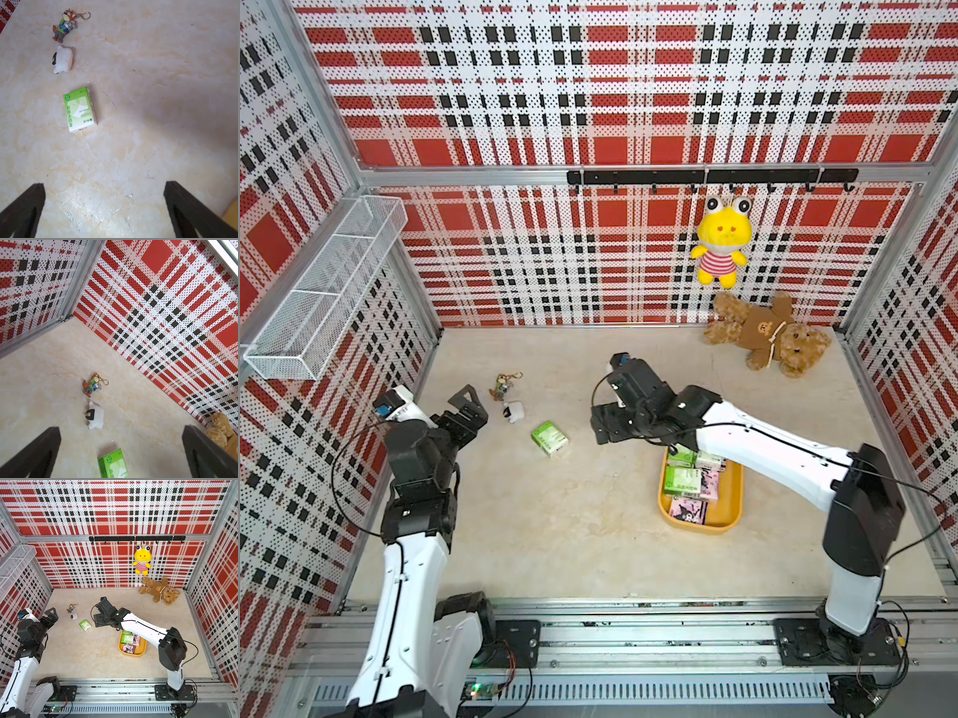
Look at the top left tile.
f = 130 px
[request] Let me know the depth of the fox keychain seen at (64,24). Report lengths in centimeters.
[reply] ~32.2 centimeters
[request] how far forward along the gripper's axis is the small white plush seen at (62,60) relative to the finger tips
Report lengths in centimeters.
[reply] ~25.1 centimeters
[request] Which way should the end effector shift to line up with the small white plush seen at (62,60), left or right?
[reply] left
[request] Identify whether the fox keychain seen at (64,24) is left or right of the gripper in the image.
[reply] left
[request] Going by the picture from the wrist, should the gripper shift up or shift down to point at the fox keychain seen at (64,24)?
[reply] up
